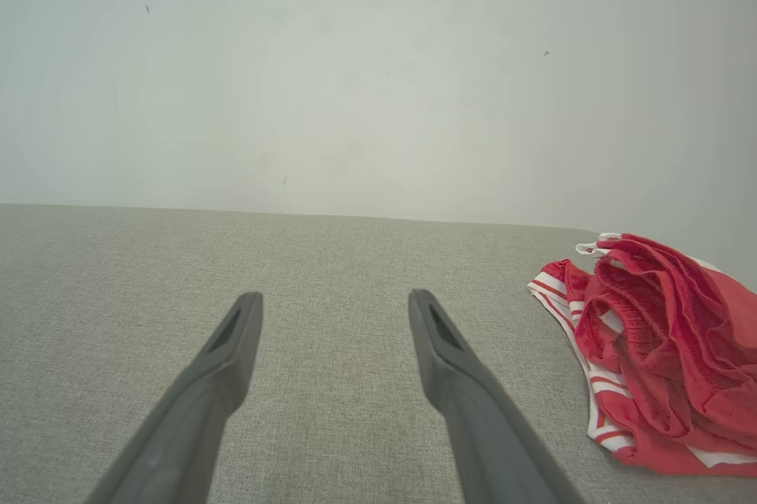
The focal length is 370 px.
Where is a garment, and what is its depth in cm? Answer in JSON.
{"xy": [703, 361], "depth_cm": 19.0}
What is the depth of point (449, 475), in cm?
18.9
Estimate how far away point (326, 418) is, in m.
0.211
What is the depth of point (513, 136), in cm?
56.0
